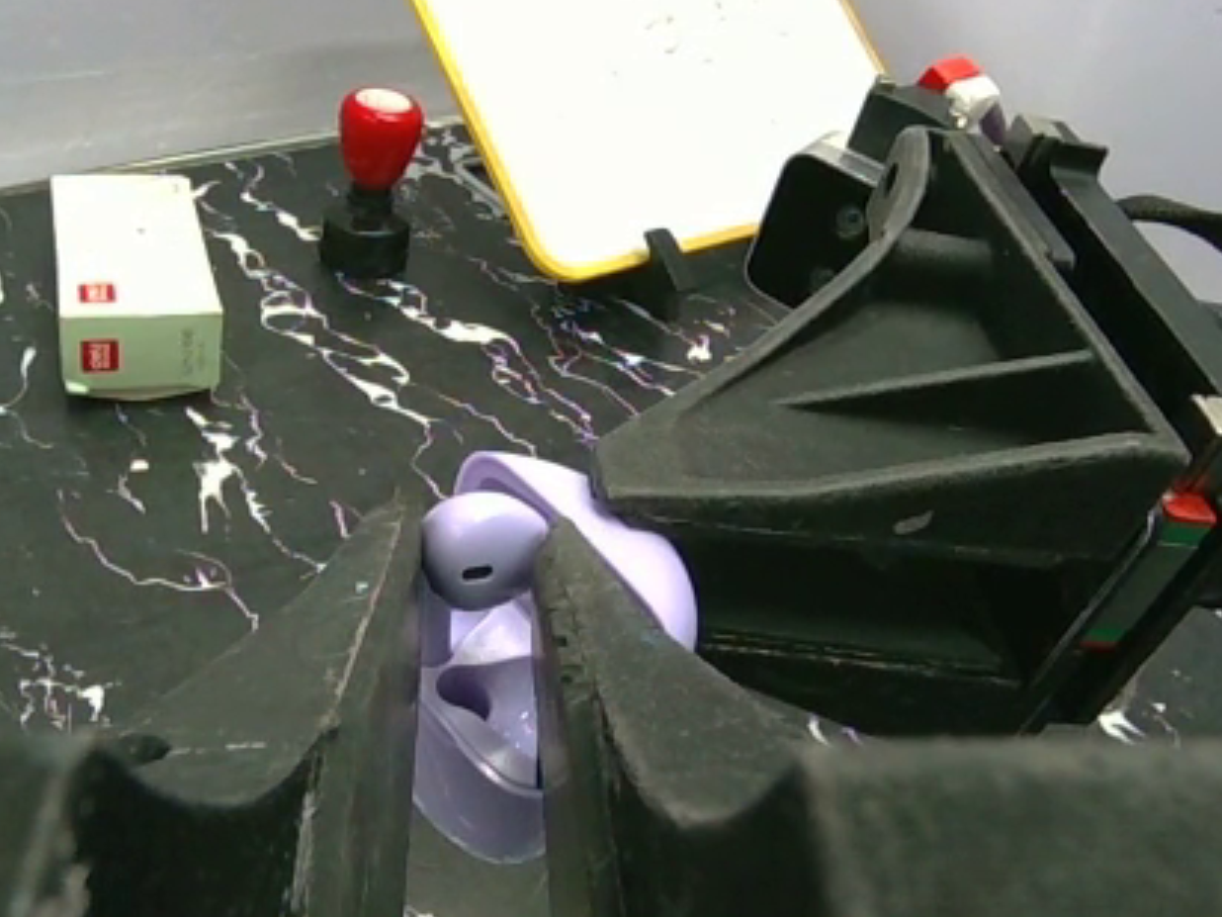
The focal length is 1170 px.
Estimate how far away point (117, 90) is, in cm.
56.9
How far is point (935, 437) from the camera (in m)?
0.18
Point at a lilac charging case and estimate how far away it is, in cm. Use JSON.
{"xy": [481, 790], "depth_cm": 15.4}
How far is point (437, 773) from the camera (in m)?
0.16
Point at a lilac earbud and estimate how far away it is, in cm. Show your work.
Position in the image: (481, 532)
Endpoints: (484, 491), (484, 606)
Size in the image = 606 - 491 = 115 px
Actual size ≈ 1.4 cm
Depth = focal length · actual size / size in the image = 1170 · 1.4 / 115 = 14.2 cm
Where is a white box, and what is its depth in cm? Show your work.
Position in the image: (137, 304)
Endpoints: (59, 289), (213, 282)
Size in the image = √((213 - 59)² + (289 - 282)²) = 154 px
Actual size ≈ 5.3 cm
Depth = focal length · actual size / size in the image = 1170 · 5.3 / 154 = 40.3 cm
